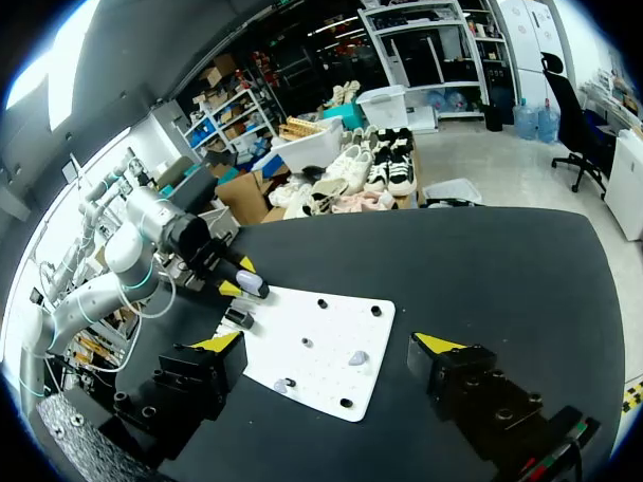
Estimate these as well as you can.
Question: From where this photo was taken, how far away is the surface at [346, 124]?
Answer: Around 51.6in.

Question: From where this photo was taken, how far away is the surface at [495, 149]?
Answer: Around 62.9in.

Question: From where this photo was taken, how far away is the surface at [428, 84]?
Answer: Around 78.5in.

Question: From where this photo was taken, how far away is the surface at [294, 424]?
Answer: Around 8.1in.

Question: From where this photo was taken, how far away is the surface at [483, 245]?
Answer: Around 10.6in.

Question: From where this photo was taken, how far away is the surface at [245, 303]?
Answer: Around 15.0in.

